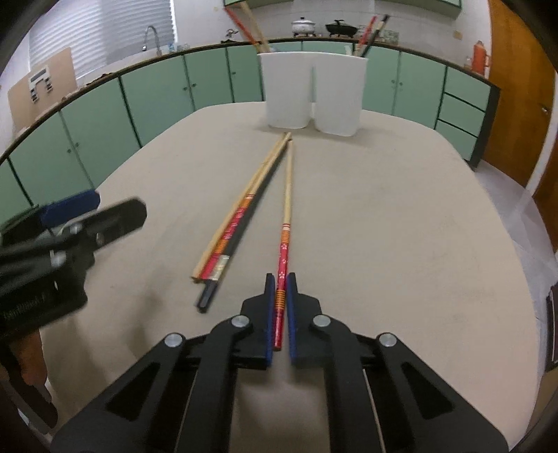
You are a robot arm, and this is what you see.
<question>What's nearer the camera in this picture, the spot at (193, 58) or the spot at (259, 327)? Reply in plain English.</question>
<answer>Out of the spot at (193, 58) and the spot at (259, 327), closest to the camera is the spot at (259, 327).</answer>
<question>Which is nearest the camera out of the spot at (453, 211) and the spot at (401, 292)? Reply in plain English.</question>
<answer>Of the spot at (401, 292) and the spot at (453, 211), the one nearer the lens is the spot at (401, 292).</answer>
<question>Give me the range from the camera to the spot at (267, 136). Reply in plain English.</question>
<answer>The depth of the spot at (267, 136) is 28.6 cm.</answer>
